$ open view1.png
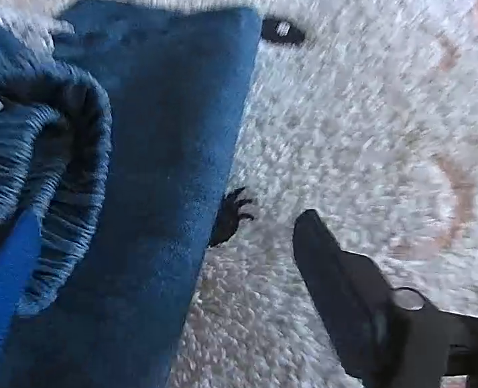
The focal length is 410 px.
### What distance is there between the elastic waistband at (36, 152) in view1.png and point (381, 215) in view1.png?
12.1 cm

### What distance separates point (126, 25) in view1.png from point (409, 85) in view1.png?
13.7 cm

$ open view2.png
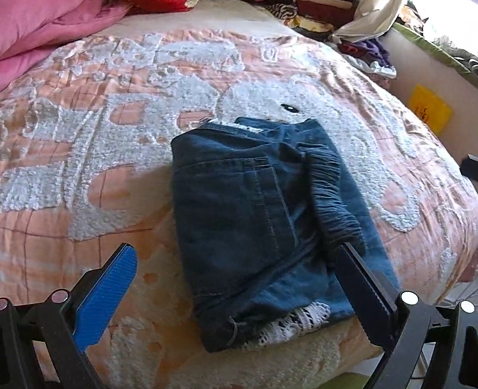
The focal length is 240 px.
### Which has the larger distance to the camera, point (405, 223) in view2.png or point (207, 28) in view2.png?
point (207, 28) in view2.png

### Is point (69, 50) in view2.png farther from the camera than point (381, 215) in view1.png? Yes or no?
yes

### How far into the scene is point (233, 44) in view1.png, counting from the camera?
16.0 cm

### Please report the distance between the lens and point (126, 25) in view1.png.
18.0 cm

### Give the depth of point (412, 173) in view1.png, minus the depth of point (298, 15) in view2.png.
-118.9 cm

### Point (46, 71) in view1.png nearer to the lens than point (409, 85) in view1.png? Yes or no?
yes

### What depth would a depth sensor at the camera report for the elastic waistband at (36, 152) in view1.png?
12.3 cm

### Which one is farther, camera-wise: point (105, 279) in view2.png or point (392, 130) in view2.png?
point (392, 130) in view2.png

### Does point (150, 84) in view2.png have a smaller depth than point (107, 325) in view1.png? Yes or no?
no

